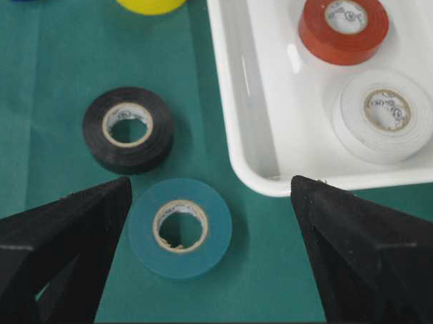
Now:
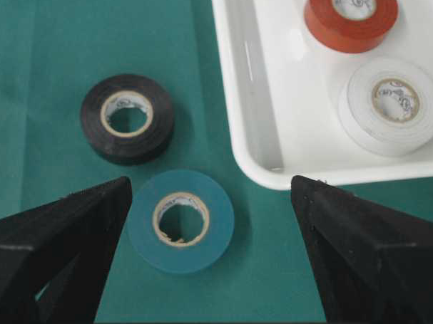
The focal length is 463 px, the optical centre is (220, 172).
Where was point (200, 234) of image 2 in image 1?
[199, 240]
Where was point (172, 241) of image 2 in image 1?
[171, 247]
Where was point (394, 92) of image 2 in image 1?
[386, 102]
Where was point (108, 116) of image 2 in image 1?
[109, 127]
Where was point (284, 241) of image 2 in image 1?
[281, 247]
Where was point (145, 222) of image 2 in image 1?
[146, 229]
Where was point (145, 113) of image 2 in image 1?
[146, 124]
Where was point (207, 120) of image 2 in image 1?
[205, 131]
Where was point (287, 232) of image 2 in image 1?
[283, 238]
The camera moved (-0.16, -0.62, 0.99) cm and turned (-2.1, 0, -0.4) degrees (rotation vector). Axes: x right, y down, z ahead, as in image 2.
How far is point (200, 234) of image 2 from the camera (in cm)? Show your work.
In image 1: (199, 240)
Lens distortion: small
Without the rotation = (199, 240) rotated by (2.1, 0, 0.4) degrees = (199, 223)
Disparity in y = 223 - 234 = -11 px
Pixels from centre = 223 - 172 = 51 px
Depth = (focal length × move down - pixels from centre × move ahead) / disparity = (463 × (-0.62) - 51 × 0.99) / (-11) = (-287.06 - 50.49) / (-11) = -337.55 / (-11) = 30.7 cm
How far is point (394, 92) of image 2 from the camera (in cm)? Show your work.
In image 1: (386, 102)
Lens distortion: small
Without the rotation = (386, 102) rotated by (2.1, 0, 0.4) degrees = (388, 86)
Disparity in x = 388 - 394 = -6 px, too small to triangulate
Depth by eye ≈ 35.4 cm
